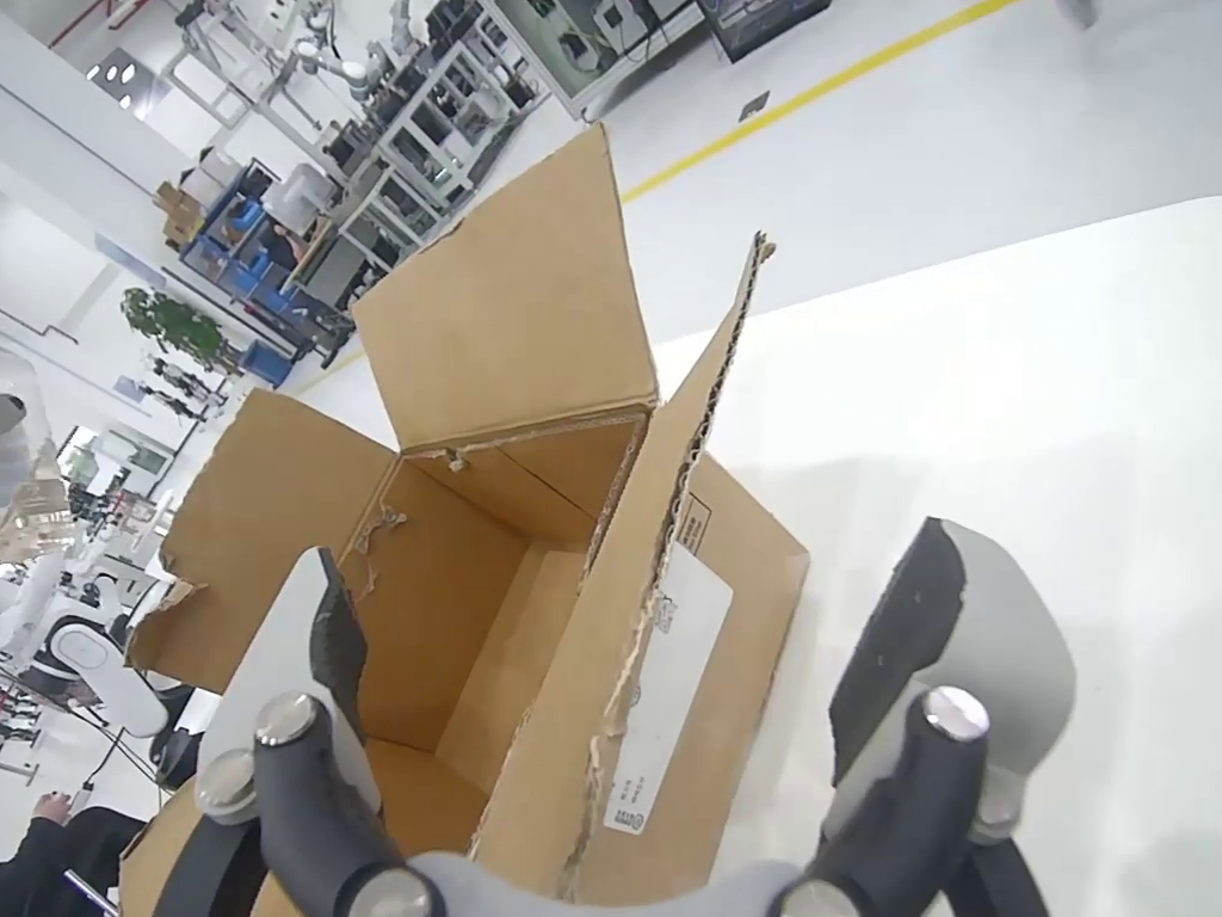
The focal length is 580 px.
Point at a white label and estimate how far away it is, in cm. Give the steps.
Location: (691, 596)
Edge pixels: (616, 829), (705, 564)
Size in pixels = √((705 − 616)² + (829 − 564)²) = 280 px
Actual size ≈ 12.7 cm
Depth = focal length × actual size / size in pixels = 580 × 12.7 / 280 = 26.3 cm
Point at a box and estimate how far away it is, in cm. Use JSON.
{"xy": [505, 591], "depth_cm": 56.0}
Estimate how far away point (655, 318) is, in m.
1.847
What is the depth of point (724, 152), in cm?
205.4
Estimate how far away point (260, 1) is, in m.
4.638
